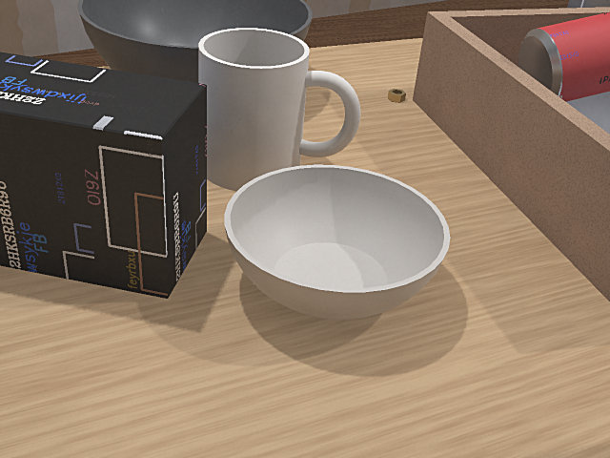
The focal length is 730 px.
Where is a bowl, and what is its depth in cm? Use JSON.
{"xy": [335, 239], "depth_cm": 42.5}
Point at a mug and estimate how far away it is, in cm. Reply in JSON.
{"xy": [263, 104], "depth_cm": 43.8}
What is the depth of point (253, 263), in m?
0.342
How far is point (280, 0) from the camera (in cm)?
61.6
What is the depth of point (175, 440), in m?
0.305
